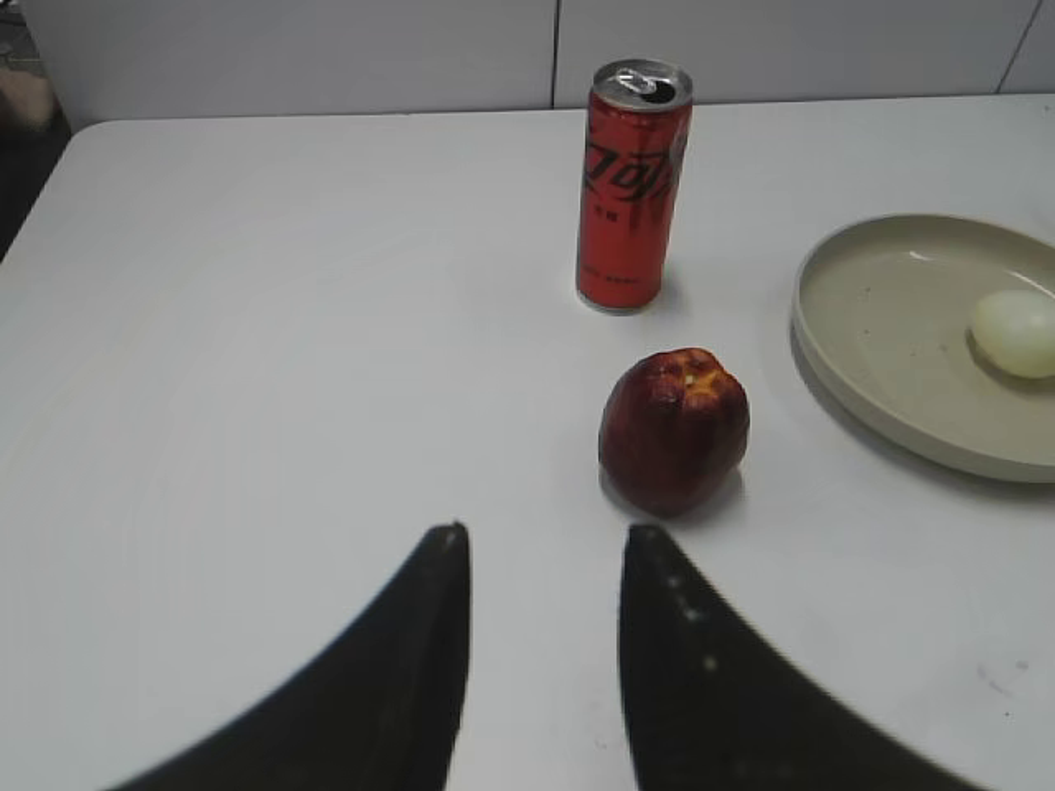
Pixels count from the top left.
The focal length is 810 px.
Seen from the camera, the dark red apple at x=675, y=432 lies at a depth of 34.1 cm.
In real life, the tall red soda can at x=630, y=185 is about 13.9 cm long.
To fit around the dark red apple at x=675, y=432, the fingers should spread 7.3 cm.
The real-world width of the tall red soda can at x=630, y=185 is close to 5.1 cm.
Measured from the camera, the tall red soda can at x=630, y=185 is 42.9 cm away.
